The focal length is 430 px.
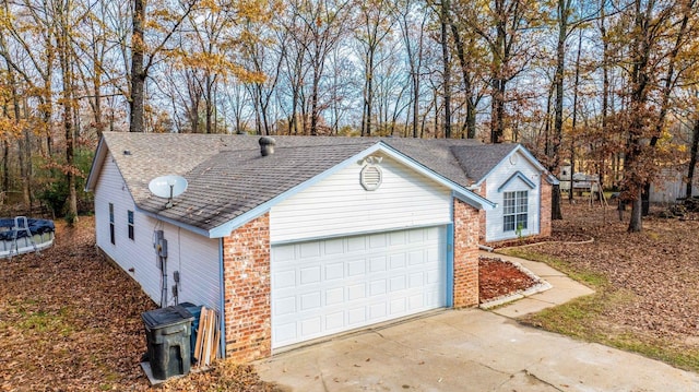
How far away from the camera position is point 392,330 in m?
8.76

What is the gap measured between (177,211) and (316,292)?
329cm

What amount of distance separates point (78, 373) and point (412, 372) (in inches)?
213

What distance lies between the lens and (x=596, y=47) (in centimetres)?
2212

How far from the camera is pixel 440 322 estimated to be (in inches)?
361

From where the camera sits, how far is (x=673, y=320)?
30.0ft

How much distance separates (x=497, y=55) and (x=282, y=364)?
22.6m

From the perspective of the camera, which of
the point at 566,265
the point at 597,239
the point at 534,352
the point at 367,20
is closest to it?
the point at 534,352

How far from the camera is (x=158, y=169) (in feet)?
41.8

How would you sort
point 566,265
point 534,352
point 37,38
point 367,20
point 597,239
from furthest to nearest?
point 367,20, point 37,38, point 597,239, point 566,265, point 534,352

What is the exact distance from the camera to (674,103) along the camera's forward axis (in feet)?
59.4

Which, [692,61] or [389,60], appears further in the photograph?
[389,60]

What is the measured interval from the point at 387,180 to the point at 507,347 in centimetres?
386

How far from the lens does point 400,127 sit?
42844 millimetres

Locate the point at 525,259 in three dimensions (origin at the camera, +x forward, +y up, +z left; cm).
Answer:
(1482, -219, -608)

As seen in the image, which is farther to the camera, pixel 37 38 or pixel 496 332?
pixel 37 38

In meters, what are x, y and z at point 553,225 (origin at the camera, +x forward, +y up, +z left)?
(22.23, -1.53, -10.54)

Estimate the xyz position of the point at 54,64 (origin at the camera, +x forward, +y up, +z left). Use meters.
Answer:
(22.61, 6.90, 15.55)

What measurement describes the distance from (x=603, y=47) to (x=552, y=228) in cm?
933

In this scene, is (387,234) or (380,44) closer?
(387,234)

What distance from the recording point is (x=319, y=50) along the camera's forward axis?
107ft

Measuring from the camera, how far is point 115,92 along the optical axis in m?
26.5

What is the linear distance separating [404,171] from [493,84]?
1865 centimetres
